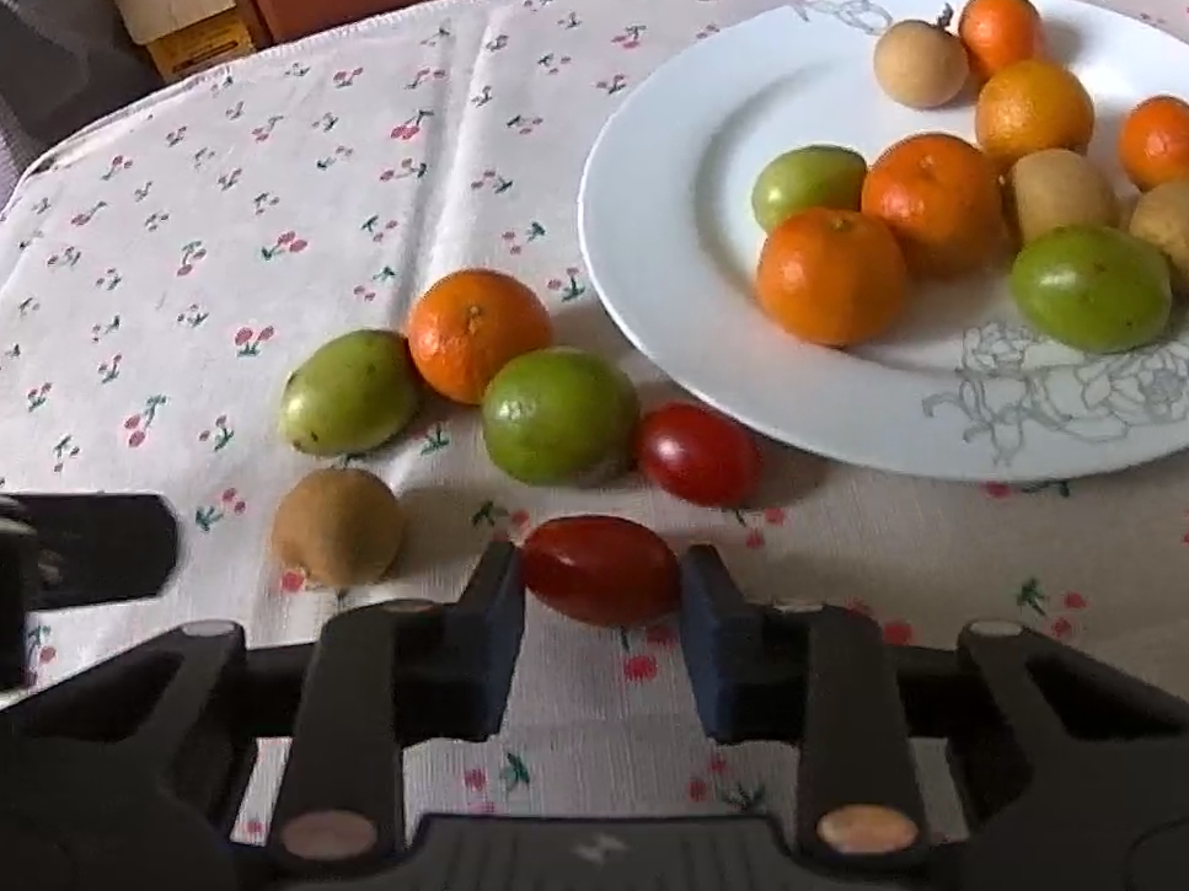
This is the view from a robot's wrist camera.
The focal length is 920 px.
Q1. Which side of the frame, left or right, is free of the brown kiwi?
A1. Right

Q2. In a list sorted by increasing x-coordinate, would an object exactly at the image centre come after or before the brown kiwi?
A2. After

